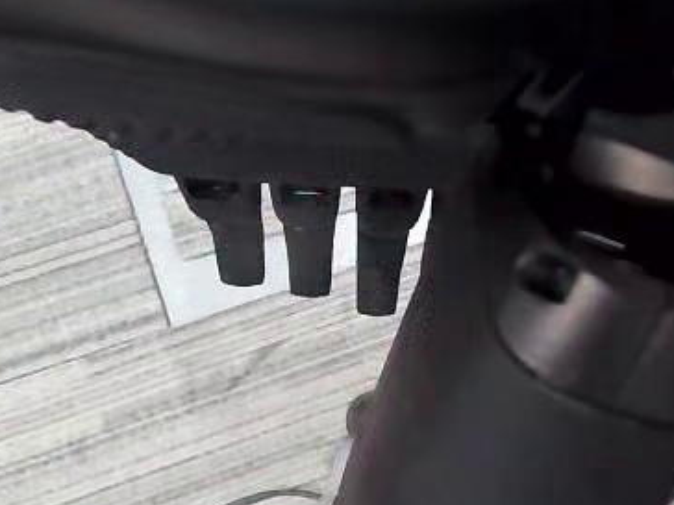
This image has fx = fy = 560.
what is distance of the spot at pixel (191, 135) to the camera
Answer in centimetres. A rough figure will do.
That's 7 centimetres.

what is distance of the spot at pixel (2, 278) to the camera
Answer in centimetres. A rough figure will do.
That's 63 centimetres.

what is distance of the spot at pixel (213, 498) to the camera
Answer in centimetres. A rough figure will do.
That's 57 centimetres.

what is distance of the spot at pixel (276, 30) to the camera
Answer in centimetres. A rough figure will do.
That's 5 centimetres.

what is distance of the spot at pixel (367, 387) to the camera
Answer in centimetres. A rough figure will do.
That's 58 centimetres.

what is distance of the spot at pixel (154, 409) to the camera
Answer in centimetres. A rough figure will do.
That's 59 centimetres.

